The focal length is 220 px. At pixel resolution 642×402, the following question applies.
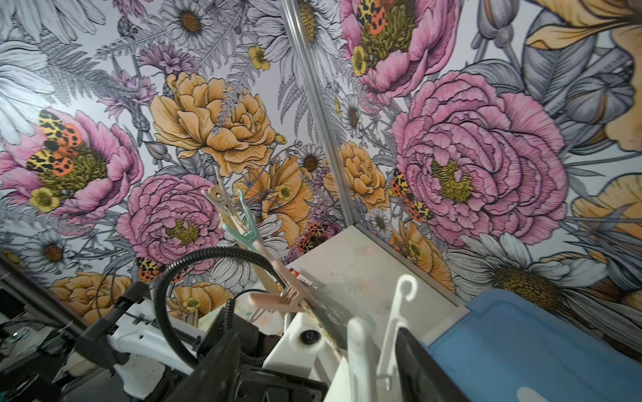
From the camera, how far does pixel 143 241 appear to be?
720mm

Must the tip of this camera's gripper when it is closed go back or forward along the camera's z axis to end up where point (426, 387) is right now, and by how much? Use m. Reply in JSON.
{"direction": "back", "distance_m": 0.027}

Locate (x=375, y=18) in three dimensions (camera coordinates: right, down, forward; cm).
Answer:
(12.2, -35.9, 45.2)

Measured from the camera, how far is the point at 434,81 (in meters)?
0.400

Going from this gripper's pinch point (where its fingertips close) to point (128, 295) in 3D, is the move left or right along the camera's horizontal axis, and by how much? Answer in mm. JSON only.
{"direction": "left", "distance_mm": 305}

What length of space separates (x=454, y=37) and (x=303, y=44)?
0.506 meters

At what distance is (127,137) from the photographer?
2.053ft

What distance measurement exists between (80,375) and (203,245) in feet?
1.968

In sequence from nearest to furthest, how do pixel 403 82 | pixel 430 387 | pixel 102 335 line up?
pixel 430 387 < pixel 102 335 < pixel 403 82

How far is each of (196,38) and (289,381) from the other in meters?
0.779

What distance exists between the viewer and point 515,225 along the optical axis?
38.4cm

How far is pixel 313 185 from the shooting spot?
89.3 centimetres

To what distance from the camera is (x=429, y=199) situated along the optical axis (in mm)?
546

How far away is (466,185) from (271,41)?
664 millimetres

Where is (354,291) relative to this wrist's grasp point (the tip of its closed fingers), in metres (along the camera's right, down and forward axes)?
(0.121, 0.185, 0.599)

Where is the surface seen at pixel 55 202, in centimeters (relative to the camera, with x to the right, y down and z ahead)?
(-70.8, -2.0, 60.9)

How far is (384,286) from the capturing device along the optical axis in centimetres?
67.4

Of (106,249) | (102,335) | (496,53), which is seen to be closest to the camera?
(496,53)

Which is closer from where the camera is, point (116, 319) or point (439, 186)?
point (116, 319)

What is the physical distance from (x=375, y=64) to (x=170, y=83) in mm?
553

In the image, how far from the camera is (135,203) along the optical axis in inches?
26.80

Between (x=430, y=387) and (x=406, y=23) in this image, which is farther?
(x=406, y=23)

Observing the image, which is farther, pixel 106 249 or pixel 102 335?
pixel 106 249

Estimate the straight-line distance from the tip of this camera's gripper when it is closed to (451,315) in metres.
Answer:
0.373

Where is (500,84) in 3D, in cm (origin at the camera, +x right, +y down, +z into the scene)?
(26.0, -16.4, 31.4)

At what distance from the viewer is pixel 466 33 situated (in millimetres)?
324

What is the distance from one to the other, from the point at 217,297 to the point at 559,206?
97.7cm
